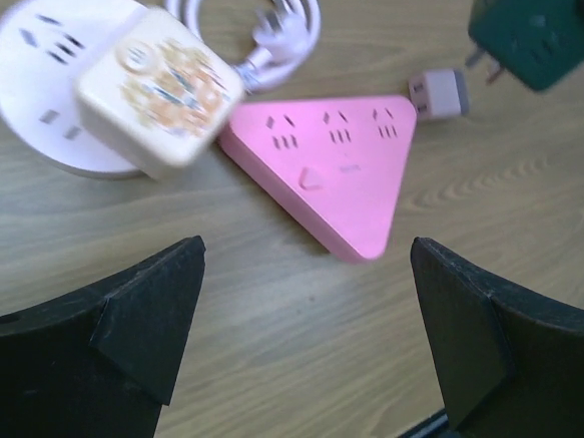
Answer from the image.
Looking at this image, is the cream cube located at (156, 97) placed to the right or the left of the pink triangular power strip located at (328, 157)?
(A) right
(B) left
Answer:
(B)
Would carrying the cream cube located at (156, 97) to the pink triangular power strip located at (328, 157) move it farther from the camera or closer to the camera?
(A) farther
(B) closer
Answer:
(A)
